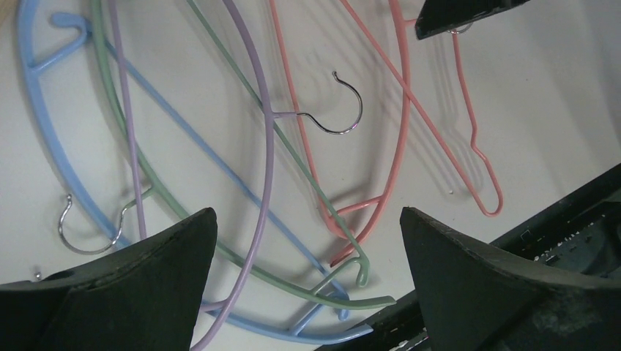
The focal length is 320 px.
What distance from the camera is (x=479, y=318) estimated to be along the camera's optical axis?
8.1 centimetres

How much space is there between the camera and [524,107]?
343 millimetres

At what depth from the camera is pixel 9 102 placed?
255mm

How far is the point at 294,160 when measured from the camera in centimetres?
29.7

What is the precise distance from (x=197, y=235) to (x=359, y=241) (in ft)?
0.674

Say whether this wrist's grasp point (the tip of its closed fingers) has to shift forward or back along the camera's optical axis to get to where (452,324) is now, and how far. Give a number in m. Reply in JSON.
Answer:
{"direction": "back", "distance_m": 0.052}

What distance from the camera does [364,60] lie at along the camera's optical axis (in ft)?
1.015

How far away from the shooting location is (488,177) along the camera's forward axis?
335 millimetres

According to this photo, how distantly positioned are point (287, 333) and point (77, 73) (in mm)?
293

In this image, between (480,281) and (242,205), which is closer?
(480,281)

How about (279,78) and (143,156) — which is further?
(279,78)

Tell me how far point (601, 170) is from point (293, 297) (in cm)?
38.1

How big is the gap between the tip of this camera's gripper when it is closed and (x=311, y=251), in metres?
0.160

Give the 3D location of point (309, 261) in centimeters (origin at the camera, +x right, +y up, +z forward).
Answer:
(-0.3, -8.1, 30.0)

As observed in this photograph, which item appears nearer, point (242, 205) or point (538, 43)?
point (242, 205)

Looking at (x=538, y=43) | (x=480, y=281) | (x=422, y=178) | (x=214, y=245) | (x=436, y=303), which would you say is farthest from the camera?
(x=538, y=43)

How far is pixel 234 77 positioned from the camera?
28.7 cm

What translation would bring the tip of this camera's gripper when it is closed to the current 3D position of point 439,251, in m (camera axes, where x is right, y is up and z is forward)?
(0.044, -0.008, -0.044)

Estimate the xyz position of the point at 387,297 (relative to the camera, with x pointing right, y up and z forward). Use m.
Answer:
(0.073, -0.116, 0.301)

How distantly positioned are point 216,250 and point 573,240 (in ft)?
1.279

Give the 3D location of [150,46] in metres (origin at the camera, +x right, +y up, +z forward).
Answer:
(-0.142, 0.115, 0.274)

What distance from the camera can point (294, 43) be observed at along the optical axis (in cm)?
29.7

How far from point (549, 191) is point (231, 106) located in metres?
0.355

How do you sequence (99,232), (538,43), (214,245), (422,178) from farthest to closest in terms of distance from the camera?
1. (538,43)
2. (422,178)
3. (99,232)
4. (214,245)

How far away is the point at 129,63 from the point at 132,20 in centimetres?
3.9

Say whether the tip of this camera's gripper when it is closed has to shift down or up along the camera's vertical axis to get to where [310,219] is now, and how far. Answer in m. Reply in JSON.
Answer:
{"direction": "down", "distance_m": 0.022}

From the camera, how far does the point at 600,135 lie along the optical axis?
1.187 ft
